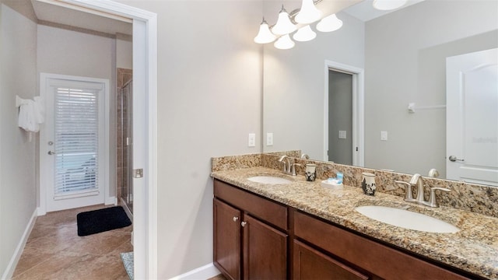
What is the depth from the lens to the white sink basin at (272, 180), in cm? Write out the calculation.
Edges: (247, 178), (291, 181)
Physical size across the line of sight ≈ 36.7 cm
Size in the image = √((291 − 247)² + (181 − 178)²) = 44 px
Focal length ≈ 240 px
Depth = focal length × physical size ÷ size in the image = 240 × 36.7 ÷ 44 = 200.2 cm
